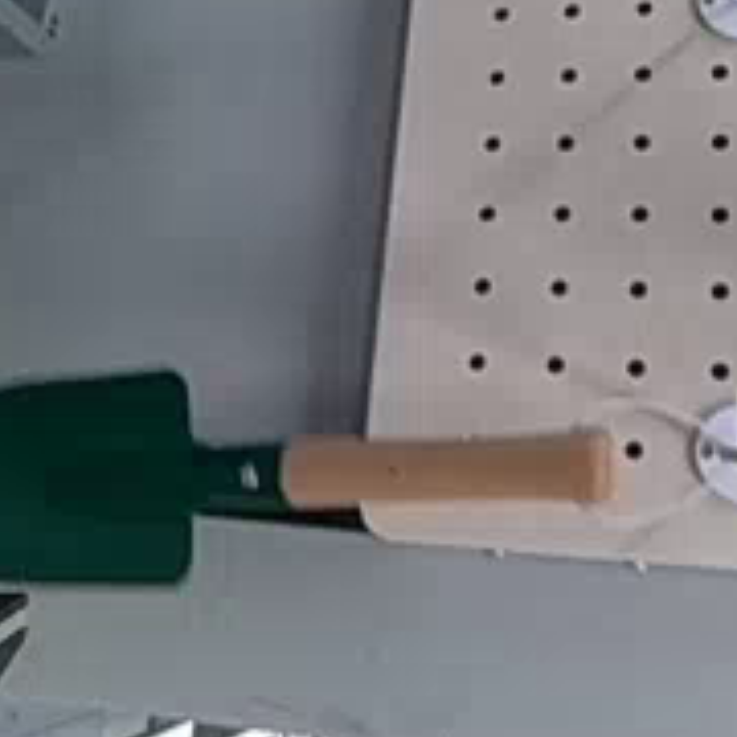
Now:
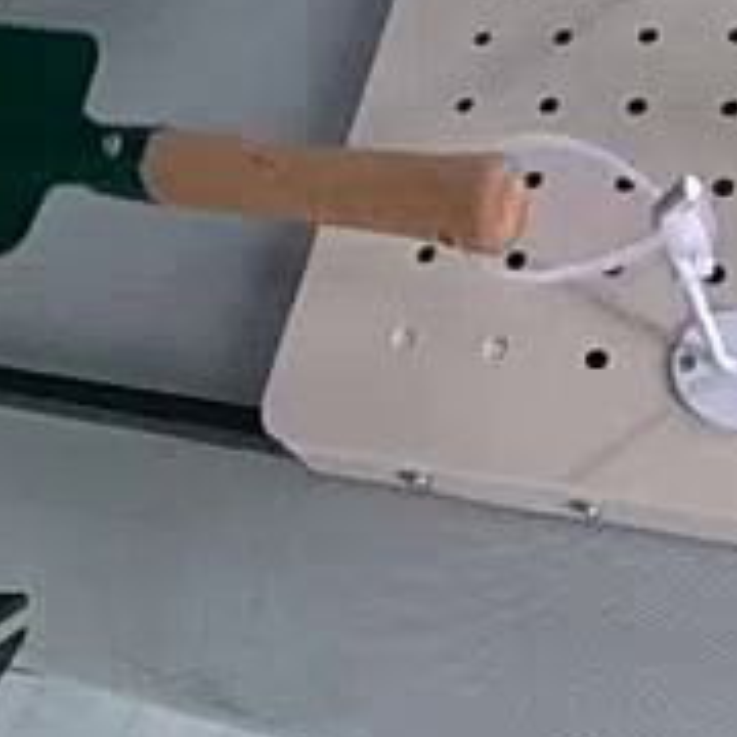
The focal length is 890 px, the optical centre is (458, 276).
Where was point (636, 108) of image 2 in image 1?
[640, 216]
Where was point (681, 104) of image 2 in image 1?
[678, 212]
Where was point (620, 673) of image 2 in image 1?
[667, 675]
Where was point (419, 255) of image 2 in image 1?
[472, 361]
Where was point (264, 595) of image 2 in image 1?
[374, 644]
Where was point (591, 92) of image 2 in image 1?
[599, 200]
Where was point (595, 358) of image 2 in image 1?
[632, 449]
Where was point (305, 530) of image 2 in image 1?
[398, 588]
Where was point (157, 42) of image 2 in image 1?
[155, 121]
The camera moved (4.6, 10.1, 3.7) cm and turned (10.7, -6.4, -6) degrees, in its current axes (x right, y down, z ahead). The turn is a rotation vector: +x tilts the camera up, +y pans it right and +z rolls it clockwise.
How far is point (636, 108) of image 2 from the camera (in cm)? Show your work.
Match in image 1: (640, 216)
Lens distortion: small
With the camera's turn undone = (640, 216) rotated by (-10.7, 6.4, 6) degrees = (745, 409)
Parallax in y = 409 − 108 = 301 px
Pixels from centre = 409 − 276 = 133 px
Depth = (focal length × move down − pixels from centre × move ahead) / parallax = (890 × 10.1 − 133 × 3.7) / 301 = (8989 − 492.1) / 301 = 8496.9 / 301 = 28.2 cm
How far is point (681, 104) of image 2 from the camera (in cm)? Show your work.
Match in image 1: (678, 212)
Lens distortion: small
With the camera's turn undone = (678, 212) rotated by (-10.7, 6.4, 6) degrees = (786, 409)
Parallax in y = 409 − 104 = 305 px
Pixels from centre = 409 − 276 = 133 px
Depth = (focal length × move down − pixels from centre × move ahead) / parallax = (890 × 10.1 − 133 × 3.7) / 305 = (8989 − 492.1) / 305 = 8496.9 / 305 = 27.9 cm
